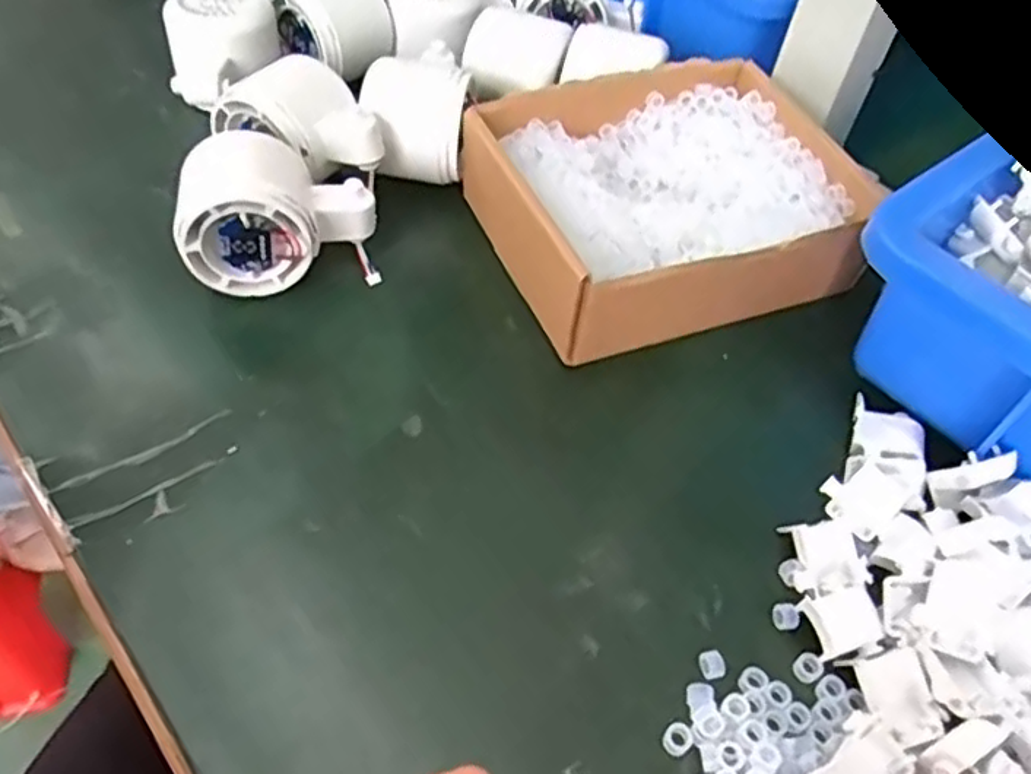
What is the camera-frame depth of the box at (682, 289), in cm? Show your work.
Opposite edges: (491, 247), (845, 151)
Actual size across the view ≈ 18.1 cm
Size in the image = √((845 − 491)² + (247 − 151)²) = 367 px
Focal length ≈ 820 px
Depth = focal length × actual size ÷ size in the image = 820 × 18.1 ÷ 367 = 40.4 cm
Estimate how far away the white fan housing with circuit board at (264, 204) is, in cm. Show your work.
Opposite edges: (173, 213), (377, 215)
Actual size across the view ≈ 9.2 cm
Size in the image = √((377 − 173)² + (215 − 213)²) = 204 px
Depth = focal length × actual size ÷ size in the image = 820 × 9.2 ÷ 204 = 37.0 cm
